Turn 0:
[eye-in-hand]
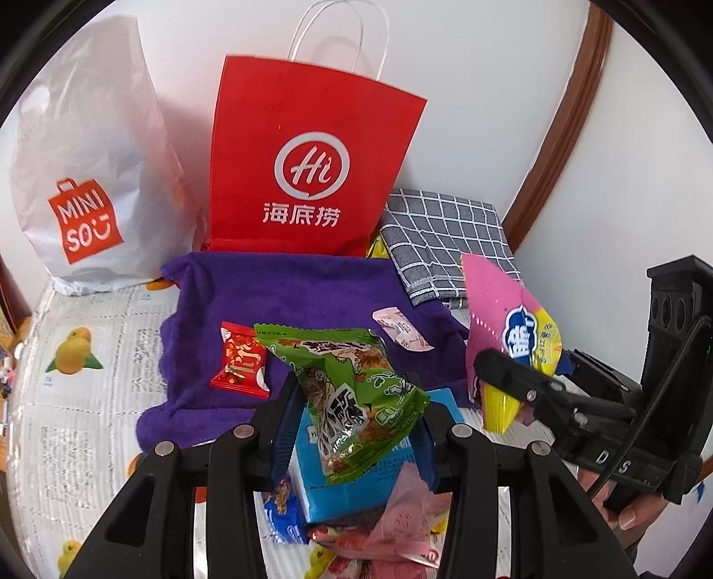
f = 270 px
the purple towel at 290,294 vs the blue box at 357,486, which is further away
the purple towel

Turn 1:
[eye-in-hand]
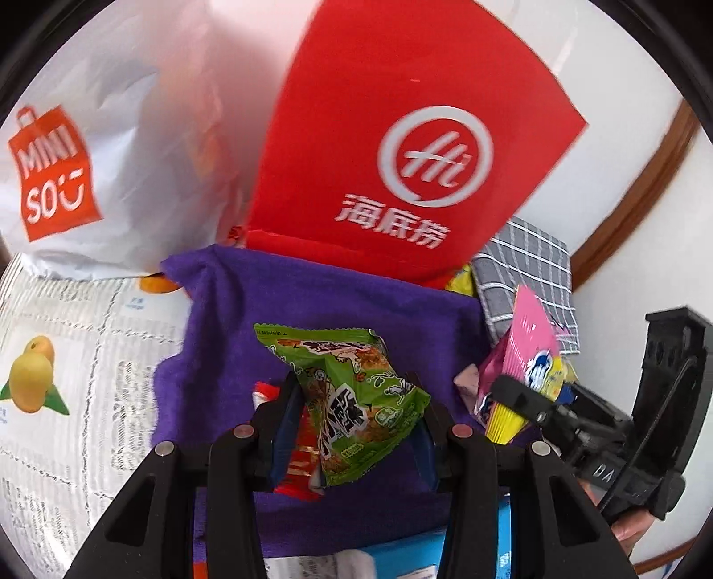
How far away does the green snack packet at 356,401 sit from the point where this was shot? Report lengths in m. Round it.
approximately 0.09 metres

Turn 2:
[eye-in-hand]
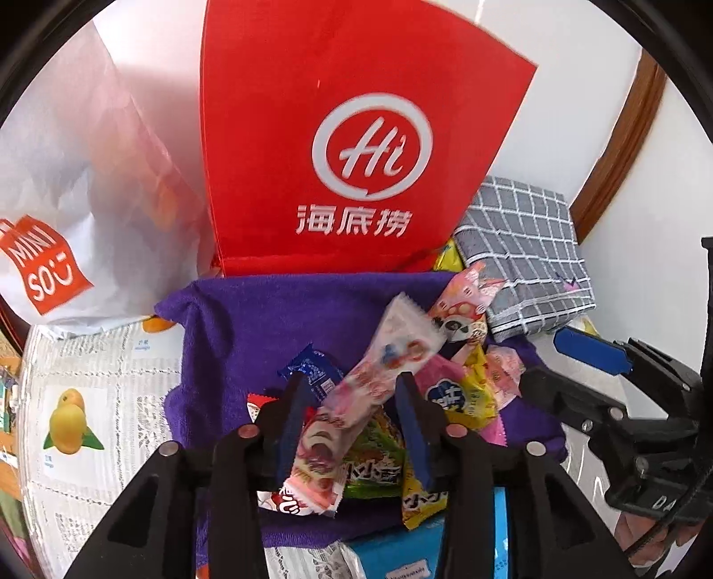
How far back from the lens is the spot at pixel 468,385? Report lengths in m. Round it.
approximately 0.18 metres

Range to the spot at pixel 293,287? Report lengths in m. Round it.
approximately 0.24 metres

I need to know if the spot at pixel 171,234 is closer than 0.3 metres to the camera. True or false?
true

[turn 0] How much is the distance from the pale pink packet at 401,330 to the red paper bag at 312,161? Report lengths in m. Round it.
approximately 0.22 metres

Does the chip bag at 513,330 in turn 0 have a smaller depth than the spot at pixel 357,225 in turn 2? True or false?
true

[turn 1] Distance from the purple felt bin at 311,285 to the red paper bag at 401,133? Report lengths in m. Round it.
approximately 0.14 metres

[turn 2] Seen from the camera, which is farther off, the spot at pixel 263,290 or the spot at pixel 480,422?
the spot at pixel 263,290

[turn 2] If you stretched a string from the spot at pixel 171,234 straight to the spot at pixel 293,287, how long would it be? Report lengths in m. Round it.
approximately 0.12 metres

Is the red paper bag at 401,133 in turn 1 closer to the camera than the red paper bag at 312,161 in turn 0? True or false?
true

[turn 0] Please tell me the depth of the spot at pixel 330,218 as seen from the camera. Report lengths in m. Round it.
approximately 0.33 metres

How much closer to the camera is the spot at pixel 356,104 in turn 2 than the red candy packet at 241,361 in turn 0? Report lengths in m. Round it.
0.11 metres

